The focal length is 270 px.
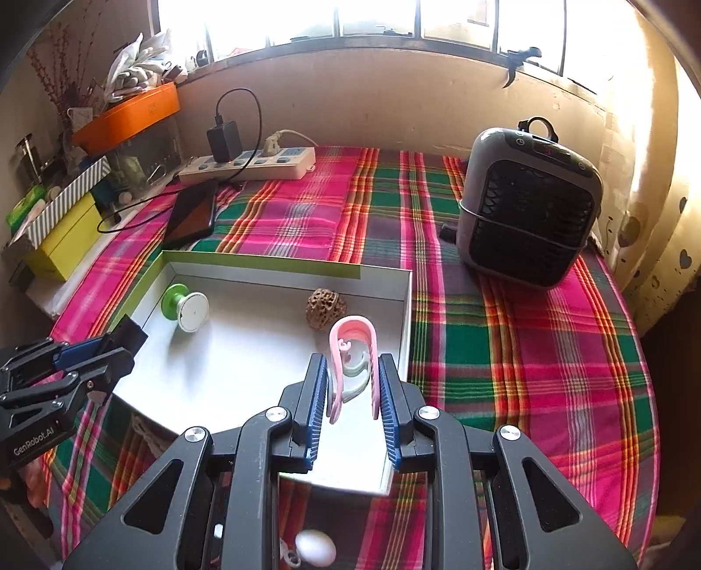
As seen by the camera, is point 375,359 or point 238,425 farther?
point 238,425

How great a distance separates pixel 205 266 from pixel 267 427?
205 millimetres

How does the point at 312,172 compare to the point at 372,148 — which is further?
the point at 372,148

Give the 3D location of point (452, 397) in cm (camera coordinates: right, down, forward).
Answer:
(7.1, 7.0, 16.4)

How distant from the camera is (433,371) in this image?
177mm

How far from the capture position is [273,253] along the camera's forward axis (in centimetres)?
26.1

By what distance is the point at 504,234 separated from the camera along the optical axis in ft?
0.611

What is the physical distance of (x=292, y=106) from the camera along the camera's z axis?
1.394 feet

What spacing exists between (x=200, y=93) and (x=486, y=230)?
2.013ft

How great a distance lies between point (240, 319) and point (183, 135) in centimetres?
55.9

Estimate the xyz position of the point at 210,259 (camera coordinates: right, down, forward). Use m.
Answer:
(-0.126, -0.031, 0.221)

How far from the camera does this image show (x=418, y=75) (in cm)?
34.0

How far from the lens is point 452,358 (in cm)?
18.3

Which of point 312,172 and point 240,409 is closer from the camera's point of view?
point 240,409

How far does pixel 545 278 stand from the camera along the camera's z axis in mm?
190

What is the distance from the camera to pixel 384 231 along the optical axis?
275 mm

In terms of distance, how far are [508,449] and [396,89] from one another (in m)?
0.515

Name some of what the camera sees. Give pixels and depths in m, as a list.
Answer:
- pink clip [355,324]: 0.127 m
